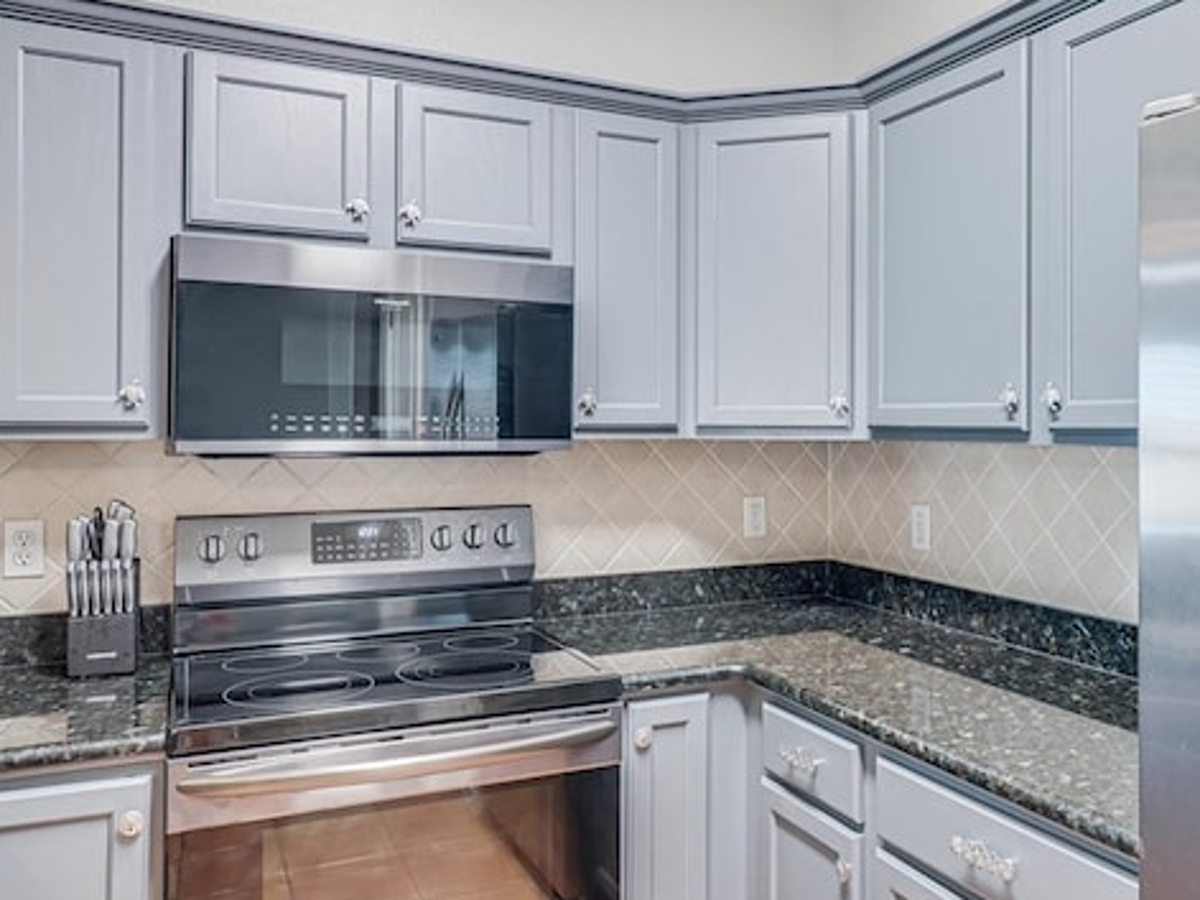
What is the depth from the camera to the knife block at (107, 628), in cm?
201.0
